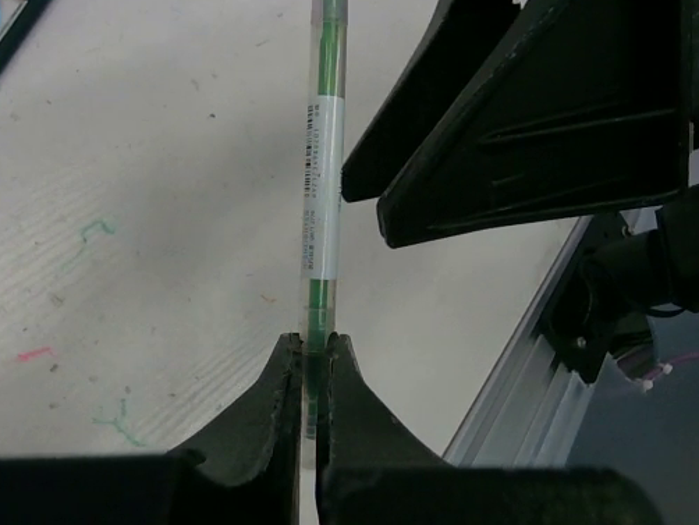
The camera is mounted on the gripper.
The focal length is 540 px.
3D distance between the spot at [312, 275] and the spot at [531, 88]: 7.4 centimetres
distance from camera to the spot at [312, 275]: 13.8 centimetres
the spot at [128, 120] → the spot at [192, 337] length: 11.8 centimetres
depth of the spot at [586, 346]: 44.6 centimetres
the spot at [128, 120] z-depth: 28.0 centimetres
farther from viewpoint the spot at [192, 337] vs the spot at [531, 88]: the spot at [192, 337]
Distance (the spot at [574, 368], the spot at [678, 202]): 15.0 centimetres
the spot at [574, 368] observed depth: 43.3 centimetres
